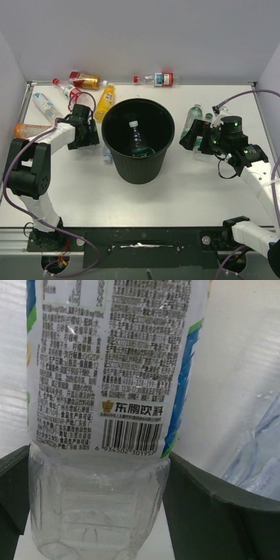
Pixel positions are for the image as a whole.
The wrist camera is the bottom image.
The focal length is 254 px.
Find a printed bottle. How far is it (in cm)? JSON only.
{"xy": [99, 367], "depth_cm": 8.3}
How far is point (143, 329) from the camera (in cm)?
7.9
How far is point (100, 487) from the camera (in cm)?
10.5
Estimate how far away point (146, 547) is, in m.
0.20
